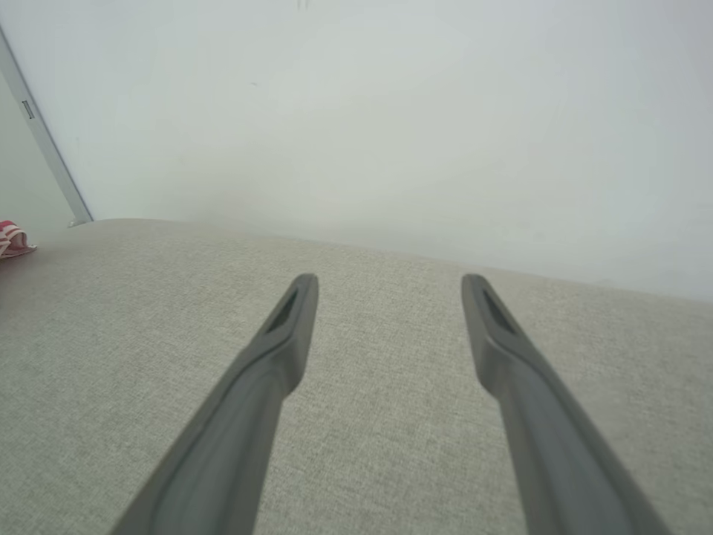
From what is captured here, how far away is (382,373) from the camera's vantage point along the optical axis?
0.235 metres

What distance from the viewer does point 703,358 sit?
0.219 metres

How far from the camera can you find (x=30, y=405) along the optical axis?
0.247 meters

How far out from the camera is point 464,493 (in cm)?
16.7

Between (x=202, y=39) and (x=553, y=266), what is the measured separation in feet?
1.964

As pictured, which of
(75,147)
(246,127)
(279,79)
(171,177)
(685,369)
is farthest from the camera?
(75,147)

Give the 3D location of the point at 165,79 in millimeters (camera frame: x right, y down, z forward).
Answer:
(-313, -309, 607)

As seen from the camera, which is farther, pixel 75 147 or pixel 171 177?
pixel 75 147

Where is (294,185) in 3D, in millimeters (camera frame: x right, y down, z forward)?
(-100, -134, 596)

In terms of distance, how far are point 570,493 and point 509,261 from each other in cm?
47.7

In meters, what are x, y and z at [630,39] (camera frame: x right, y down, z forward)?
(0.266, -0.224, 0.321)

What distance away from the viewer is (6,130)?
2.477 feet

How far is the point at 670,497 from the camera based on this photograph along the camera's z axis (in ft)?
0.496

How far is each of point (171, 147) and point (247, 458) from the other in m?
0.741

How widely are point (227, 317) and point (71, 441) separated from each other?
0.401ft

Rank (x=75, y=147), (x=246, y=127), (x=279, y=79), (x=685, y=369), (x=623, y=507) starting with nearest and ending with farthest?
(x=623, y=507)
(x=685, y=369)
(x=279, y=79)
(x=246, y=127)
(x=75, y=147)

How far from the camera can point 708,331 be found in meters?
0.243

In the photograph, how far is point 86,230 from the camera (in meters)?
0.542

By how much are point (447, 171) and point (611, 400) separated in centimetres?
34.2

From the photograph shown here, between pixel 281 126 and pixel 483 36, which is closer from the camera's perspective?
pixel 483 36

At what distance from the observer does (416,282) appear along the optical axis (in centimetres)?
33.0

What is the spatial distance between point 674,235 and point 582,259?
0.101m

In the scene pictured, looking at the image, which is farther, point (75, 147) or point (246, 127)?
point (75, 147)
